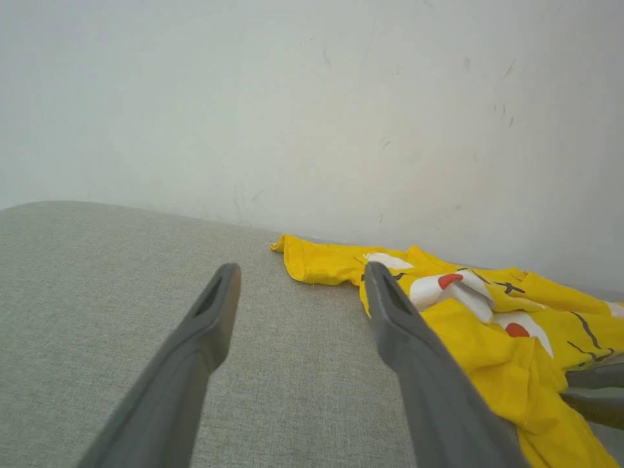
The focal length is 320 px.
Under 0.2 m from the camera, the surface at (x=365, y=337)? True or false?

False.

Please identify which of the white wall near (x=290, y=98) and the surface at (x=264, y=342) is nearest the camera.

That would be the surface at (x=264, y=342).

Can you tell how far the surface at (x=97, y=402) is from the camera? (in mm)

Looks like 194 mm.

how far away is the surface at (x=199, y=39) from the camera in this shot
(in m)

Roughly 0.463 m from the viewpoint.

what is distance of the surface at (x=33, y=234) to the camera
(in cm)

Roughly 34.6 cm.

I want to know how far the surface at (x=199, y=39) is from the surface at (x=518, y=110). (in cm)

~49.5 cm

